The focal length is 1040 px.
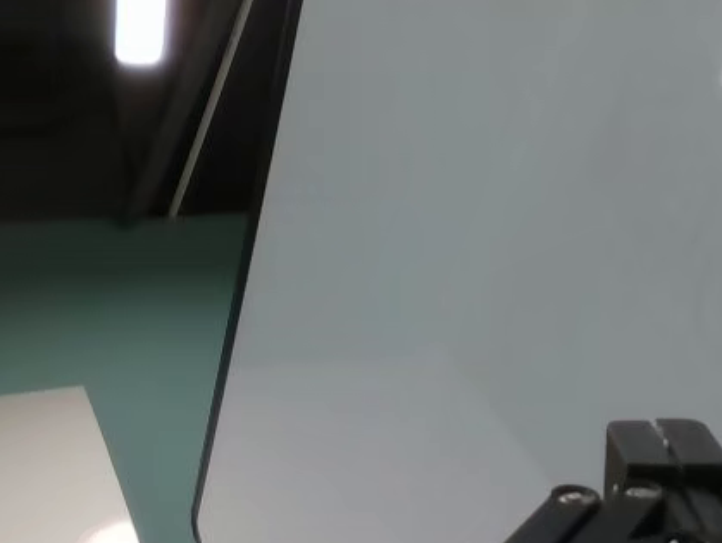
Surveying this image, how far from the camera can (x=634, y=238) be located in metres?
0.34

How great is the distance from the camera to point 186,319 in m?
2.14

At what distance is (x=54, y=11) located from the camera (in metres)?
2.27

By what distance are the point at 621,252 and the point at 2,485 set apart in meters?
1.45

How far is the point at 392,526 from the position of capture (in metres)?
0.54

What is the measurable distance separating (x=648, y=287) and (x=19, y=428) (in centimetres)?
156.1

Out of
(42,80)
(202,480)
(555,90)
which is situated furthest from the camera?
(42,80)

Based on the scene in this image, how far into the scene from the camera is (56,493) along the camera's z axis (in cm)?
160.8

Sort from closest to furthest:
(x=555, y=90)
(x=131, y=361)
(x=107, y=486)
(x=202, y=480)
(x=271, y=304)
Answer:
(x=555, y=90)
(x=271, y=304)
(x=202, y=480)
(x=107, y=486)
(x=131, y=361)

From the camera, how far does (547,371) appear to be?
1.301 feet

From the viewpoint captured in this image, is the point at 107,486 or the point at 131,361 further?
the point at 131,361

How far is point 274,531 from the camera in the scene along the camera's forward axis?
28.95 inches

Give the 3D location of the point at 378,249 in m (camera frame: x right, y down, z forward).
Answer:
(0.009, -0.012, 0.539)

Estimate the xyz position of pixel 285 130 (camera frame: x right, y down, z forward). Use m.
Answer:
(-0.048, -0.090, 0.667)

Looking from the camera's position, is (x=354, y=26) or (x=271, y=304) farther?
(x=271, y=304)

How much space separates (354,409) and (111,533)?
3.517 ft

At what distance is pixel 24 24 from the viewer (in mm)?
2259

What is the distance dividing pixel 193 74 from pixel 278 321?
1.48 meters

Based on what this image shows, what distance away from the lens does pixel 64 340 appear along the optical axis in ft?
6.63

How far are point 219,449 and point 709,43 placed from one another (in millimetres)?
638

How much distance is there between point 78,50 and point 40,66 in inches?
3.46

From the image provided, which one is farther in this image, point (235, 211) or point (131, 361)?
point (235, 211)

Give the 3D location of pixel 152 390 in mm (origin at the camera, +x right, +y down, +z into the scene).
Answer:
(-389, 222, 1963)
